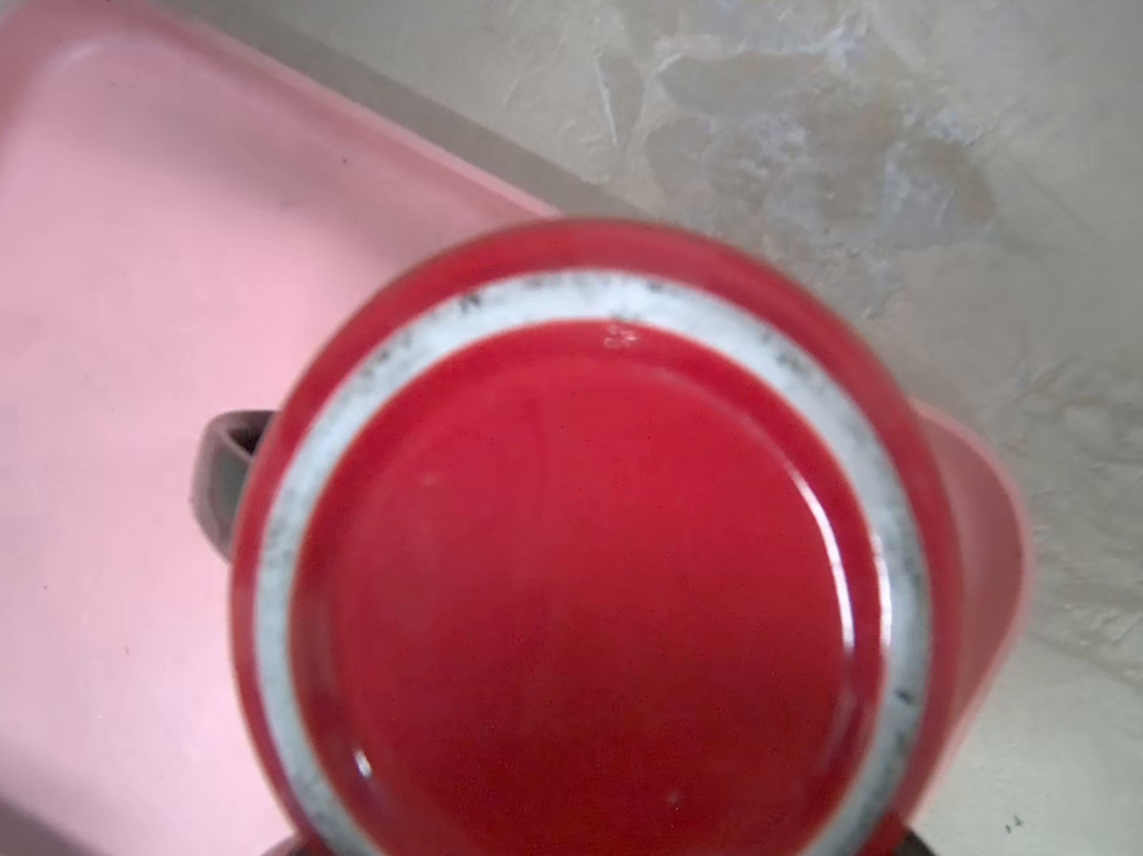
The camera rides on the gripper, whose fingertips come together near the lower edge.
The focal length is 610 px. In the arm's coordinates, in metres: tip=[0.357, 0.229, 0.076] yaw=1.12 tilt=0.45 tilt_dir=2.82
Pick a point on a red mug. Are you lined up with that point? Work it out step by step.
Red mug: at (580, 516)
Going straight down, the gripper lands at: (608, 821)
Offset right in the image ≈ 0.000 m
Offset up in the image ≈ 0.047 m
Image right, in the arm's axes = (cos(yaw), sin(yaw)) = (cos(1.12), sin(1.12)) = (0.436, 0.900)
Image up, in the arm's axes = (-sin(yaw), cos(yaw)) = (-0.900, 0.436)
Move = offset right × image right + offset up × image up = 0.000 × (0.436, 0.900) + 0.047 × (-0.900, 0.436) = (-0.042, 0.020) m
New position = tip + move = (0.357, 0.229) + (-0.042, 0.020) = (0.315, 0.249) m
Length of the move = √((-0.042)² + 0.020²) = 0.047 m
Lined up (within 0.02 m)? 0.047 ≥ 0.02, so no
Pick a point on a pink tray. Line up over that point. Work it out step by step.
Pink tray: at (164, 207)
Going straight down, the gripper lands at: (608, 821)
Offset right in the image ≈ -0.113 m
Offset up in the image ≈ 0.111 m
Image right, in the arm's axes = (cos(yaw), sin(yaw)) = (cos(1.12), sin(1.12)) = (0.436, 0.900)
Image up, in the arm's axes = (-sin(yaw), cos(yaw)) = (-0.900, 0.436)
Move = offset right × image right + offset up × image up = -0.113 × (0.436, 0.900) + 0.111 × (-0.900, 0.436) = (-0.149, -0.053) m
New position = tip + move = (0.357, 0.229) + (-0.149, -0.053) = (0.208, 0.176) m
Length of the move = √((-0.149)² + (-0.053)²) = 0.158 m
Lined up already (within 0.02 m)? 0.158 ≥ 0.02, so no
